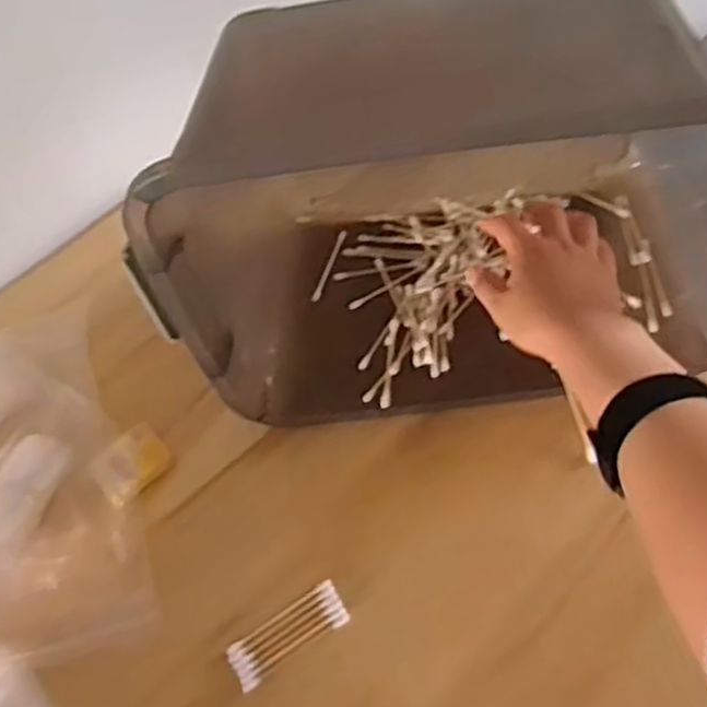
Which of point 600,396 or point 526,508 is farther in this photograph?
point 526,508

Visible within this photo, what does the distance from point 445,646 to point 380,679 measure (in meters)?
0.043

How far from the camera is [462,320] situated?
0.623 metres

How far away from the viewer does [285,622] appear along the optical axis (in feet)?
1.855

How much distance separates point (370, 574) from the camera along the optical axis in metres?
0.567

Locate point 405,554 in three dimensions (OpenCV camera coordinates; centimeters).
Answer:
(3.9, 12.8, 56.9)

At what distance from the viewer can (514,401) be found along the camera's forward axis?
0.581m

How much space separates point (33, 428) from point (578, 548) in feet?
1.276

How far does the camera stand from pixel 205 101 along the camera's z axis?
0.503 meters

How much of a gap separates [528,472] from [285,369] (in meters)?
0.194

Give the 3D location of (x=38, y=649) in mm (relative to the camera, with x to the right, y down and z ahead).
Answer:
(-184, 172, 574)

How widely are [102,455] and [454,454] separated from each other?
247 millimetres

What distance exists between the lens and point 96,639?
1.893 ft

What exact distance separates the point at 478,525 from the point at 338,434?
0.117 metres

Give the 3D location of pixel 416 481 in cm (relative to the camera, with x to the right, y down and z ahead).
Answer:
(4.7, 8.4, 58.3)

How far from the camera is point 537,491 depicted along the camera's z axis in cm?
55.8

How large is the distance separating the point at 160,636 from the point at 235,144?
31.0 cm

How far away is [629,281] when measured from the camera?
0.613 meters

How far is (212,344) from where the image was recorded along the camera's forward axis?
1.828 ft
